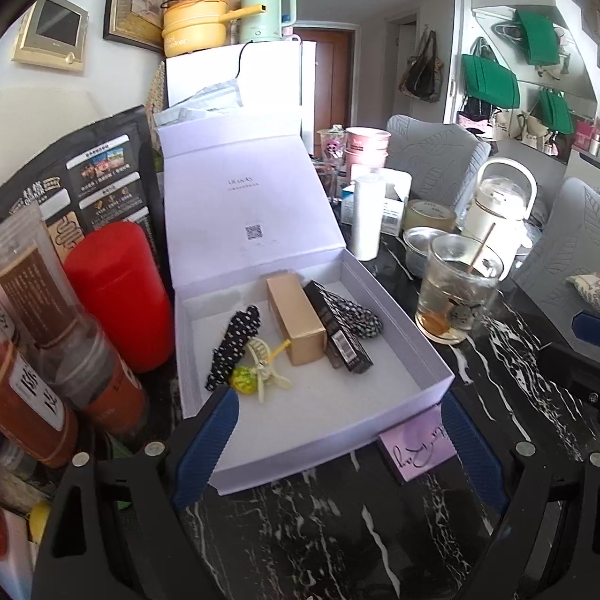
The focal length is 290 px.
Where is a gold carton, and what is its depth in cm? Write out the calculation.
Position in the image: (295, 320)
Edges: (279, 323), (315, 311)
Size in the image = √((315 − 279)² + (323 − 311)²) = 38 px
Physical size ≈ 3.8 cm
Distance from the camera = focal length × physical size / size in the image = 290 × 3.8 / 38 = 29.0 cm
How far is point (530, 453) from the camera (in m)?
0.06
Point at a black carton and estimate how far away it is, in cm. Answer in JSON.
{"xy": [338, 329], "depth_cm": 29.0}
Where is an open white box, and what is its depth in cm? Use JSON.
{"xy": [427, 349], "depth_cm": 25.7}
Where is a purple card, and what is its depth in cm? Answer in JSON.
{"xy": [416, 444], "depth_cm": 22.4}
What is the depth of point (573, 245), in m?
0.44
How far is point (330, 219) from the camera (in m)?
0.37
